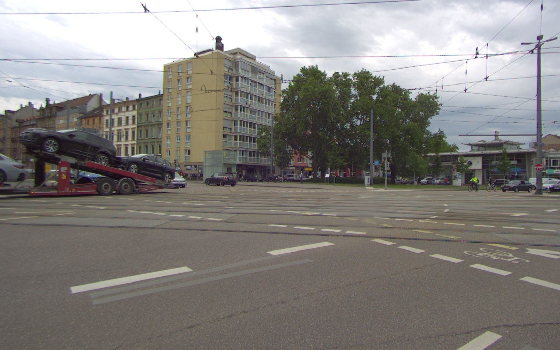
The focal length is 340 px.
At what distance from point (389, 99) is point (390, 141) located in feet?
27.1

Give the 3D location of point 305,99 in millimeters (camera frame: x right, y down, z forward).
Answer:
(3992, -11196, 51755)

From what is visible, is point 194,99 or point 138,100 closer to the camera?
point 194,99

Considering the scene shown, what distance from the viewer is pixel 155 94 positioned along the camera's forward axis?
2767 inches

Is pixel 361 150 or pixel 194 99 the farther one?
pixel 194 99

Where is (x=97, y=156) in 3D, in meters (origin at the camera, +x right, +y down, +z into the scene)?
(-10.21, -0.99, 18.72)

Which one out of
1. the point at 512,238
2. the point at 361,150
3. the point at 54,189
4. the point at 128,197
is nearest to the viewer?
the point at 512,238

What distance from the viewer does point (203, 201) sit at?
14.2 m

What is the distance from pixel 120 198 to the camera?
1468cm

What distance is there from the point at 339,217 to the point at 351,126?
4976 cm

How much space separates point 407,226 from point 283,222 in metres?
3.19

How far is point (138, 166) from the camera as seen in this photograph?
68.7ft

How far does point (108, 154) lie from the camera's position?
19132 millimetres

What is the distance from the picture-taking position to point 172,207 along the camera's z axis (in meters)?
11.7

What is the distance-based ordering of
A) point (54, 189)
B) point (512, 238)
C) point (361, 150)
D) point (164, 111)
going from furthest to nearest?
point (164, 111)
point (361, 150)
point (54, 189)
point (512, 238)

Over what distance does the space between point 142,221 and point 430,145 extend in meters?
61.7

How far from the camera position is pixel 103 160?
18.7 meters

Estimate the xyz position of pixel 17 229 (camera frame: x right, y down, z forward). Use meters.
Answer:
(-5.62, 1.13, 7.20)

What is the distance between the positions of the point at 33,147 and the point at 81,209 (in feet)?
32.8

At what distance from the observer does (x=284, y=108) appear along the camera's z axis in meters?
63.6

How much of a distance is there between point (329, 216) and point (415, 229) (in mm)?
2653

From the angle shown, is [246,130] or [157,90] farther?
[157,90]

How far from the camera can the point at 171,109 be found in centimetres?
6697
